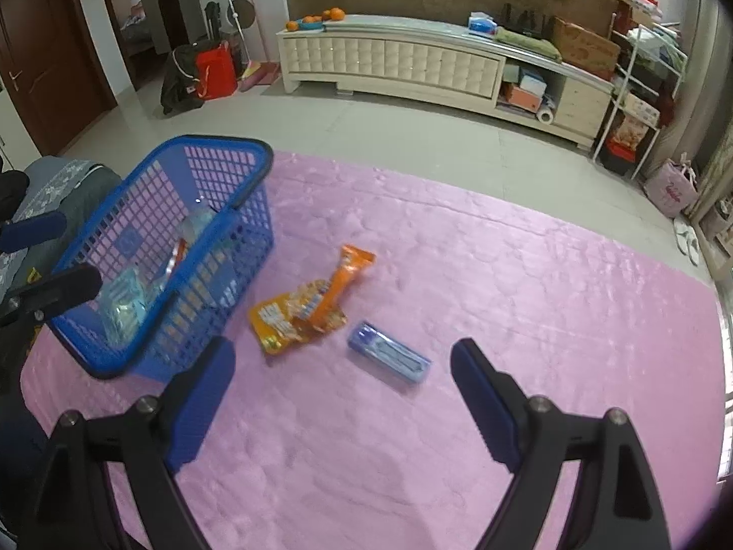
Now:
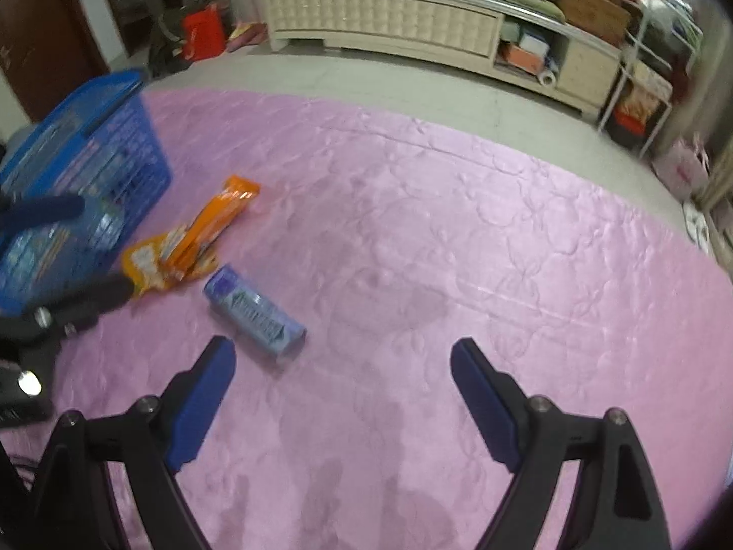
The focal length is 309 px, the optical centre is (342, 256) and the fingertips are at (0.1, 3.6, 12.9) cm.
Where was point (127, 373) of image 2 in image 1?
[274, 415]
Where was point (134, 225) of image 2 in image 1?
[246, 284]
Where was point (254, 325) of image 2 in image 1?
[398, 363]
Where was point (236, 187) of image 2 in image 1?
[355, 256]
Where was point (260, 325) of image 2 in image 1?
[402, 362]
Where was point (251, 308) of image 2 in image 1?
[394, 351]
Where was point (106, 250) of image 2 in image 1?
[229, 308]
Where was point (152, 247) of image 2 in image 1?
[277, 305]
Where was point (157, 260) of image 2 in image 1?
[290, 317]
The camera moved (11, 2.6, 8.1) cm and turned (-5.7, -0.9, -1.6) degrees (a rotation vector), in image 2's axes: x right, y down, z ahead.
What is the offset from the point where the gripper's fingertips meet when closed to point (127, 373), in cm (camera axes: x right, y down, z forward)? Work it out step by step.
Same point in image 1: (274, 415)
Lens distortion: too large to triangulate
Estimated depth ~ 19.3 cm
Right of the camera ~ -17.6 cm
Down from the camera ~ 9.5 cm
From the fingertips = (right, down, depth) - fingertips = (-17.6, 9.5, 19.3) - (0.1, 3.6, 12.9) = (-17.7, 5.9, 6.4) cm
If I closed now, would that point be between the fingertips? no
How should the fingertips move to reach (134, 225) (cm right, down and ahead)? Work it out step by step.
Same point in image 1: (246, 284)
Lens distortion: too large to triangulate
Estimated depth ~ 26.0 cm
Right of the camera ~ -21.1 cm
Down from the camera ~ -3.1 cm
From the fingertips = (right, down, depth) - fingertips = (-21.1, -3.1, 26.0) - (0.1, 3.6, 12.9) = (-21.2, -6.7, 13.1) cm
If I closed now, would that point be between the fingertips? no
